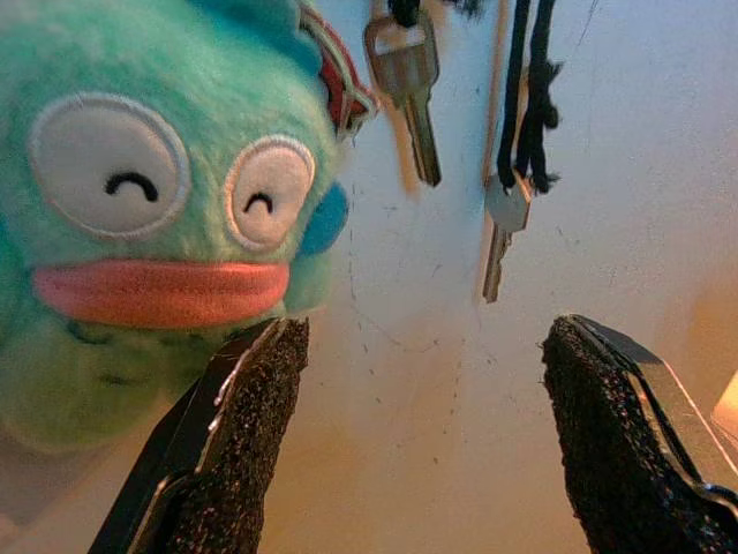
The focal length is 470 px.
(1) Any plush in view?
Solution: Yes
